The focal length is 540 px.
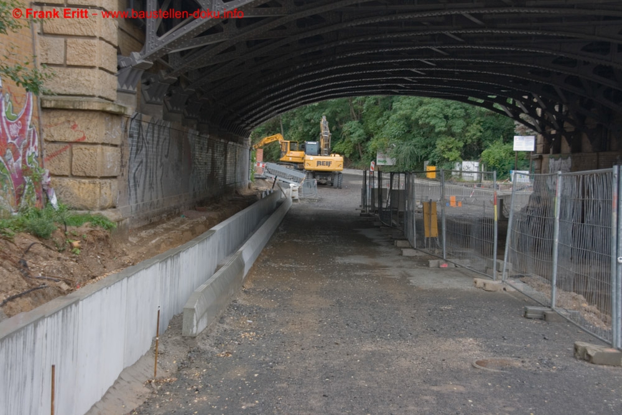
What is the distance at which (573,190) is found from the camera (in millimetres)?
7320

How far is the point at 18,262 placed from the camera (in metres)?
6.52

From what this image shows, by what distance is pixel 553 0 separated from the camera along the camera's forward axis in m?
13.0

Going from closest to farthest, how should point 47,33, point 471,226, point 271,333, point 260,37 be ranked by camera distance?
1. point 271,333
2. point 47,33
3. point 471,226
4. point 260,37

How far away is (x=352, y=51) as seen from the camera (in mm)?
18078

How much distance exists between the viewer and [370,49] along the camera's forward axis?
17.8 metres

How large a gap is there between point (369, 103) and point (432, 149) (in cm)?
1319

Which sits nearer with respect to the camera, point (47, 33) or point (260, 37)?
point (47, 33)

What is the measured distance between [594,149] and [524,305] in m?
18.0

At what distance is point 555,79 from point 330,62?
8602mm

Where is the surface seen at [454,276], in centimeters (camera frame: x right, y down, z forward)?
(296, 142, 1105)

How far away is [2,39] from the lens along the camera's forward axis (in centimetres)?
818

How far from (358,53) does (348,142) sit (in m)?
56.4

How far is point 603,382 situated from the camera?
5387mm

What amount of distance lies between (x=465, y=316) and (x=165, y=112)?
10682 mm

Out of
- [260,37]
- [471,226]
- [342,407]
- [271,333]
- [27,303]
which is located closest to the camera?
[342,407]

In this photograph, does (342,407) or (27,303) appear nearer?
(342,407)

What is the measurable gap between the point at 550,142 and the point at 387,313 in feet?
73.9

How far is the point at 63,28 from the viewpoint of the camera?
9.37 metres

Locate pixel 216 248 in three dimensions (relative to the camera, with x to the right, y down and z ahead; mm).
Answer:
(-1727, 747, 9773)

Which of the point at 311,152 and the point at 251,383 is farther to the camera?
the point at 311,152

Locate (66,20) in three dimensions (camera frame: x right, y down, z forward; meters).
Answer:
(-4.26, -3.26, 9.37)

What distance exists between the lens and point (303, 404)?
4.82 meters
